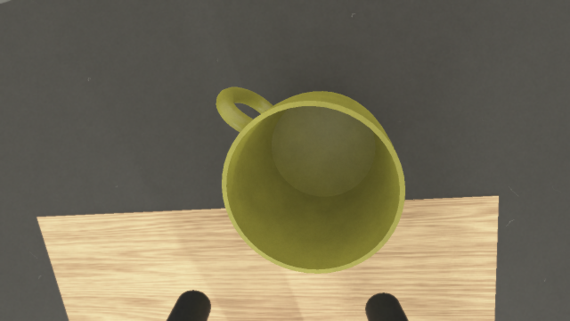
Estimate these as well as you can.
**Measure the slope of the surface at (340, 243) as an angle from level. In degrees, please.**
89

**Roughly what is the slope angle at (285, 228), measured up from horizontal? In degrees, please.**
88

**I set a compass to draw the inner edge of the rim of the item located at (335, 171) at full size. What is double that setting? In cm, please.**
8.9

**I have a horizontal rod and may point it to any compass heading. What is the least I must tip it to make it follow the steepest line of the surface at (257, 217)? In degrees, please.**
89

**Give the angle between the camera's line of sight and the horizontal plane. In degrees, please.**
71

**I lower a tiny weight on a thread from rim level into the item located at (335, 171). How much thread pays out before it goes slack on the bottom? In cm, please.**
9.2

